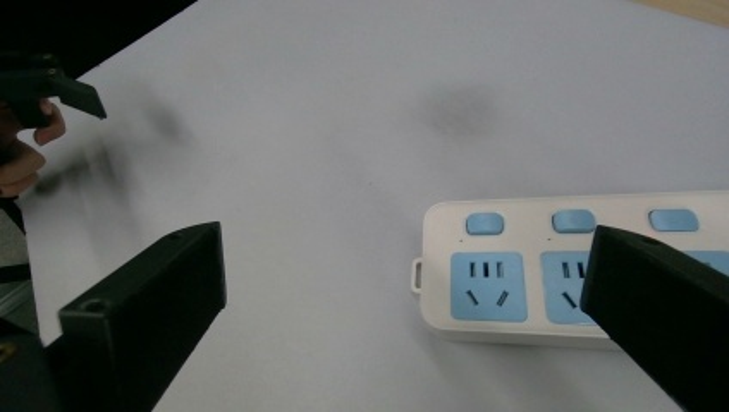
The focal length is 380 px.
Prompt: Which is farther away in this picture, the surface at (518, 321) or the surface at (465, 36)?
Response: That would be the surface at (465, 36).

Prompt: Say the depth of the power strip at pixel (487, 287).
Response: Depth: 17.8 cm.

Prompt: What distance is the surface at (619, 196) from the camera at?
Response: The depth is 18.3 cm.

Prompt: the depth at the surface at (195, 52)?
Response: It's about 42.4 cm away.

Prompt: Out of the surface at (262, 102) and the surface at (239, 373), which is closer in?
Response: The nearer one is the surface at (239, 373).

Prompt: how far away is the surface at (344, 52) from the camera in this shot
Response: Depth: 34.6 cm.

